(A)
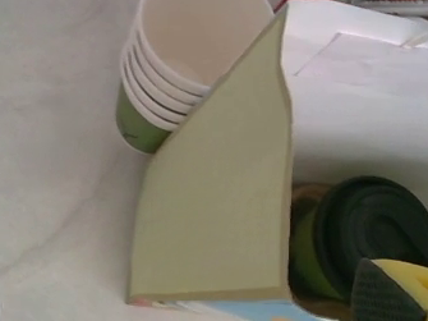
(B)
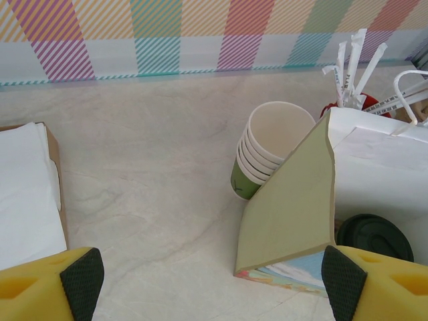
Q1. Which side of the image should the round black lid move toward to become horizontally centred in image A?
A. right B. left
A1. B

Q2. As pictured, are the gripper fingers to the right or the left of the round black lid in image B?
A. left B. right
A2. A

